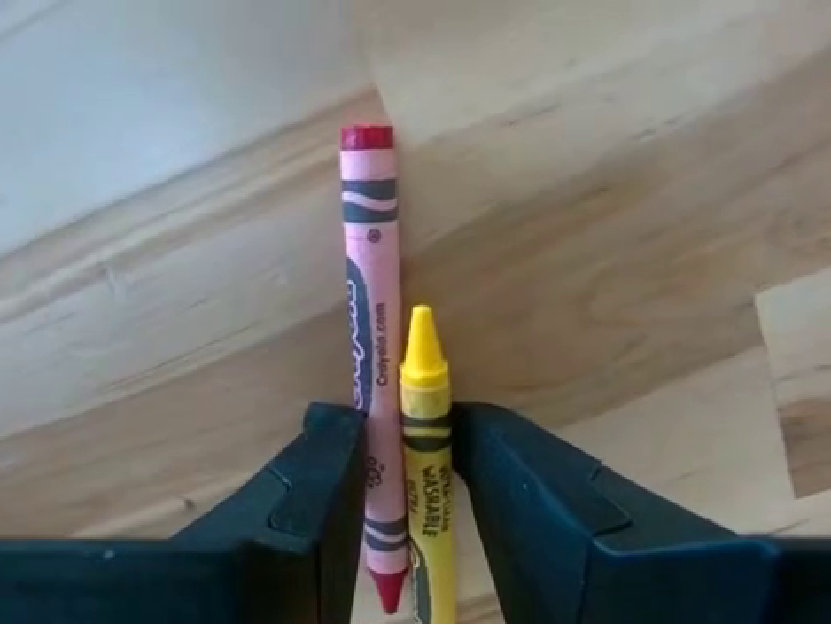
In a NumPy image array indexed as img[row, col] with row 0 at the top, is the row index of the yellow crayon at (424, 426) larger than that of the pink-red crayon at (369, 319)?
yes
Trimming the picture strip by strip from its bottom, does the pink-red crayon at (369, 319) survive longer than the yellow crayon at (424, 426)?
yes
